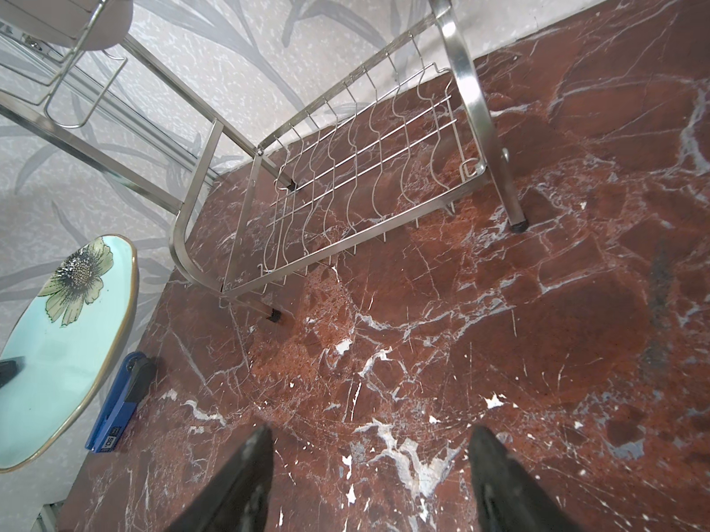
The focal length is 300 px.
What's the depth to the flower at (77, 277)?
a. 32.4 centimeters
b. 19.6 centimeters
a

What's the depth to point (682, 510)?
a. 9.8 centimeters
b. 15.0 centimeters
b

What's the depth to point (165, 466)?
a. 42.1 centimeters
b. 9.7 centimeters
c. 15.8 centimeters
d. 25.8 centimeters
a

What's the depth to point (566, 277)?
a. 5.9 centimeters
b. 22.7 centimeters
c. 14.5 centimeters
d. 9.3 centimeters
b

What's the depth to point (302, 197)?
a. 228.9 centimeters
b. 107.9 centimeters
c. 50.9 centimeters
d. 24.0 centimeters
c

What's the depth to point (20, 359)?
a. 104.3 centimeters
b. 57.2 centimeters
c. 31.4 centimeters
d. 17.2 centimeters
c

